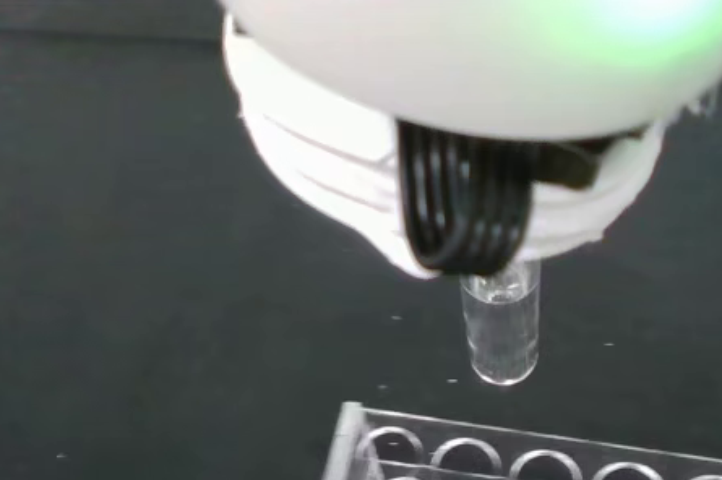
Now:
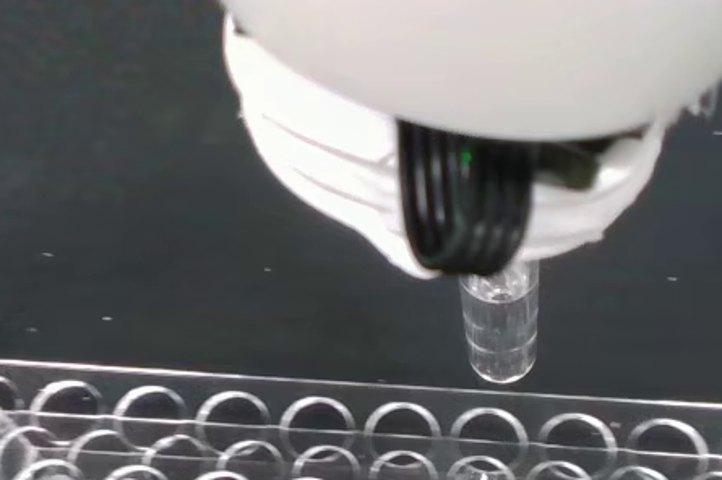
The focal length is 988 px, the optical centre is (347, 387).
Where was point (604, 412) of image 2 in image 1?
out of view
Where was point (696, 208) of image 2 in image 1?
out of view
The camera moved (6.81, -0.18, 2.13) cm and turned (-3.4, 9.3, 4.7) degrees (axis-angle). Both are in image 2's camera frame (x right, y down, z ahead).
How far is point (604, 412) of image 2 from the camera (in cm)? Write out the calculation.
Same point in image 1: out of view, so can't triangulate
Depth ≈ 34.7 cm
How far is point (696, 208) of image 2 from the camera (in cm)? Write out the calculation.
Same point in image 1: out of view, so can't triangulate
Depth ≈ 39.1 cm
